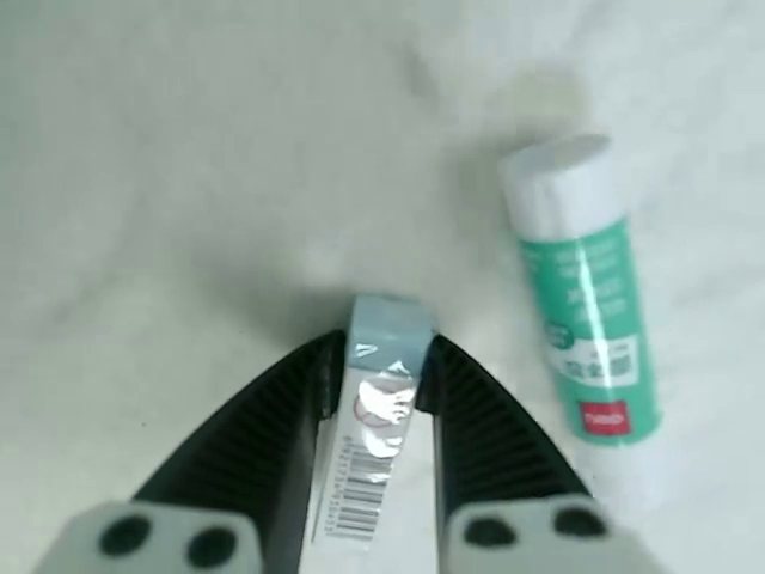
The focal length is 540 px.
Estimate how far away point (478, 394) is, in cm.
10.8
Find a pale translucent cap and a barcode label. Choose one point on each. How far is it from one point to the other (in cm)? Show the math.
Pale translucent cap: pixel (562, 196), depth ≈ 10.8 cm
Barcode label: pixel (362, 475), depth ≈ 12.8 cm
Gap in the image plane ≈ 7.5 cm
Depth gap = 12.8 - 10.8 = 2.0 cm
Distance = sqrt(gap in the image plane^2 + depth gap^2) = sqrt(7.5^2 + 2.0^2) = 7.8 cm
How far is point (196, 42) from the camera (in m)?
0.108
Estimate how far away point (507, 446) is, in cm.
9.5
